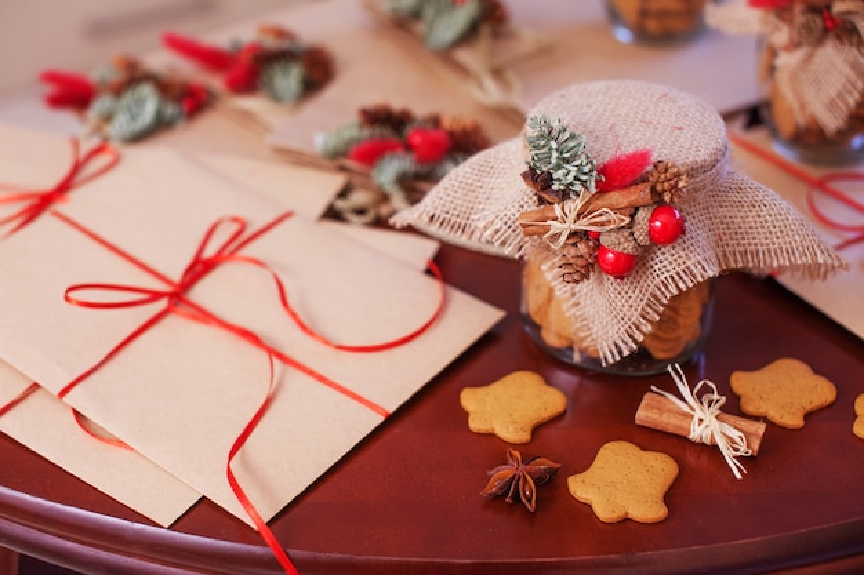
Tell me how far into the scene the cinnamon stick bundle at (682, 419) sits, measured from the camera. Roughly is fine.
70 centimeters from the camera.

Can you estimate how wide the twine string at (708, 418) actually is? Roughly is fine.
roughly 2 centimeters

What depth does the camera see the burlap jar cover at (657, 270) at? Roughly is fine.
68 centimeters from the camera.

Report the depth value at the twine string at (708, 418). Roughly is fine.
Maybe 69 centimeters.

